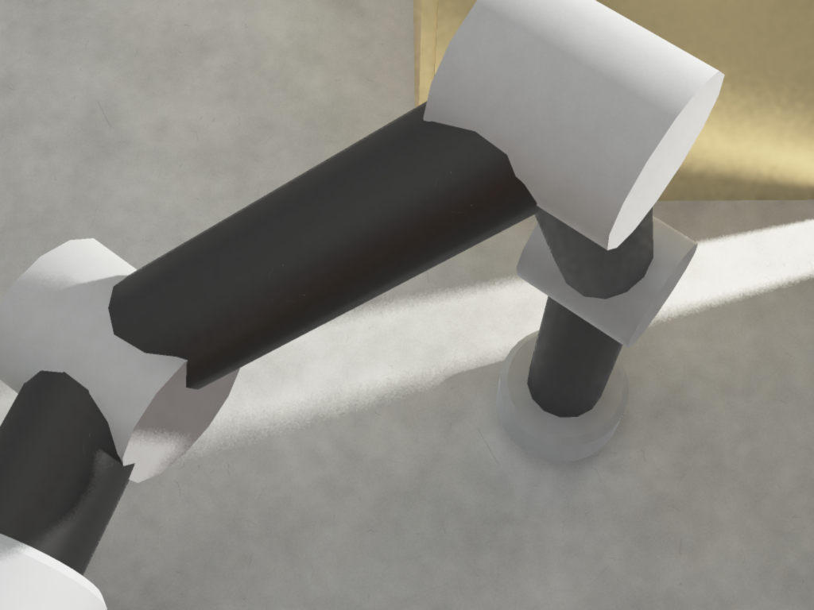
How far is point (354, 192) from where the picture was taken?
1.059ft

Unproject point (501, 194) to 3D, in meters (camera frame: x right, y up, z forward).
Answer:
(0.025, 0.029, 0.313)

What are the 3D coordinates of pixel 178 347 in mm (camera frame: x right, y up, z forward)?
(-67, -13, 350)

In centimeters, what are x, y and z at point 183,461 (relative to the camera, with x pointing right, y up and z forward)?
(-12.6, -8.8, 67.1)

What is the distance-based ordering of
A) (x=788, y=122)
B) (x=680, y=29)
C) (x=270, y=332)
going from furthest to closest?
(x=788, y=122), (x=680, y=29), (x=270, y=332)

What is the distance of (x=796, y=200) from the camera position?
0.749 metres

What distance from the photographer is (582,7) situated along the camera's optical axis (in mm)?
303

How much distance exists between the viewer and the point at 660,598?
25.17 inches

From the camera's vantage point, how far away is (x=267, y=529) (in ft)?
2.147

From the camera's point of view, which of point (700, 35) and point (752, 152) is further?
point (752, 152)

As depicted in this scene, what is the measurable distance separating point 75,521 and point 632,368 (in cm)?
42.4

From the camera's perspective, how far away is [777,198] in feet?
2.449

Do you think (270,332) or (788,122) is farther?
(788,122)

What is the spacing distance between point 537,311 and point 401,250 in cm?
39.7

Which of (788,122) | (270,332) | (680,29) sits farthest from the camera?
(788,122)

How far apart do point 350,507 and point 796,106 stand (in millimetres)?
332

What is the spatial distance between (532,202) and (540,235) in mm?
193

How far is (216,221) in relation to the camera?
739mm

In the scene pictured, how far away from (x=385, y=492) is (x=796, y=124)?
312mm

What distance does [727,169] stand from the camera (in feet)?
2.348

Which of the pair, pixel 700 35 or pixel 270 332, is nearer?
pixel 270 332

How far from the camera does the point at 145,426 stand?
1.162 feet

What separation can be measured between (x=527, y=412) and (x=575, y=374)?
6.4 cm
